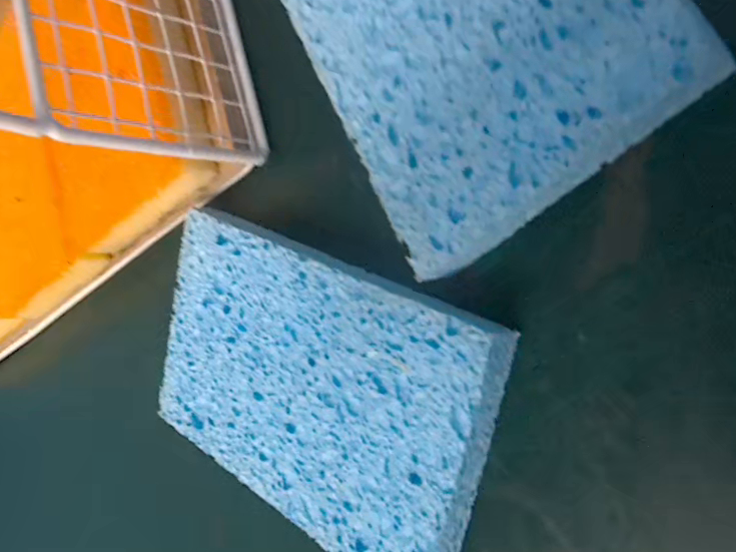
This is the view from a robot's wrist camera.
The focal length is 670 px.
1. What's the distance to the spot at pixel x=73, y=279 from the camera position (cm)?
25.8
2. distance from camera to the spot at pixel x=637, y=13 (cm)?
14.5
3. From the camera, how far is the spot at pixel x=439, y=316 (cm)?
17.3
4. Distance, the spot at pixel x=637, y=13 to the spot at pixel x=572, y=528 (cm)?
10.7
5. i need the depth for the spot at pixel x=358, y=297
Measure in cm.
18.8
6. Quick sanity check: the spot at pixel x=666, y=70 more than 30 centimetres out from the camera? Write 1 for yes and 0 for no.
0
